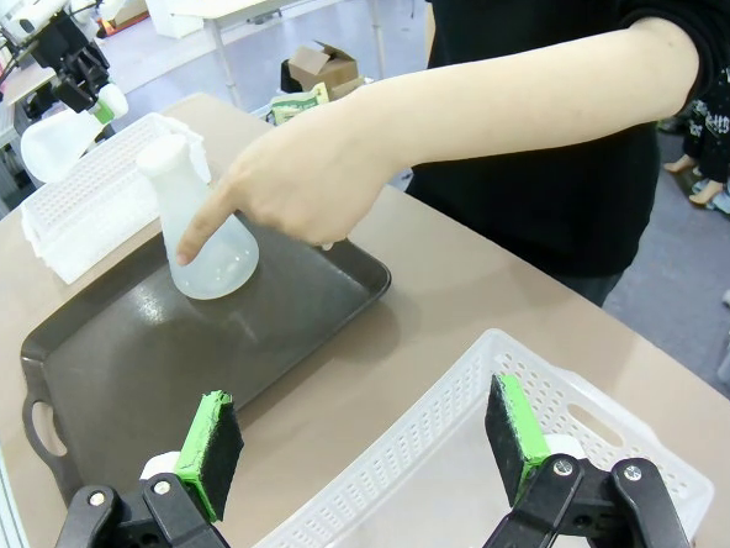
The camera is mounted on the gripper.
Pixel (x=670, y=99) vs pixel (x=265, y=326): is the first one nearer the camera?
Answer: yes
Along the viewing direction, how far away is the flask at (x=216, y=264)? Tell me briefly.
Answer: The flask at (x=216, y=264) lies at roughly 44.3 cm from the camera.
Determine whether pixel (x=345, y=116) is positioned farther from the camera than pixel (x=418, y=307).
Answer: no
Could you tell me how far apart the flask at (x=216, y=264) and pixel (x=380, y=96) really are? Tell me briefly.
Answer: The vector from the flask at (x=216, y=264) to pixel (x=380, y=96) has a length of 26.1 cm.
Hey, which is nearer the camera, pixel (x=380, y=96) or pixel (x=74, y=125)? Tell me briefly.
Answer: Between pixel (x=380, y=96) and pixel (x=74, y=125), the one closer to the camera is pixel (x=380, y=96).
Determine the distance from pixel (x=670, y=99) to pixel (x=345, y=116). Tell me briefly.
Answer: The distance separating pixel (x=670, y=99) and pixel (x=345, y=116) is roughly 26.0 cm.
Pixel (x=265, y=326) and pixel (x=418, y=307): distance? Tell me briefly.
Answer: The real-world distance between pixel (x=265, y=326) and pixel (x=418, y=307) is approximately 15.4 cm.
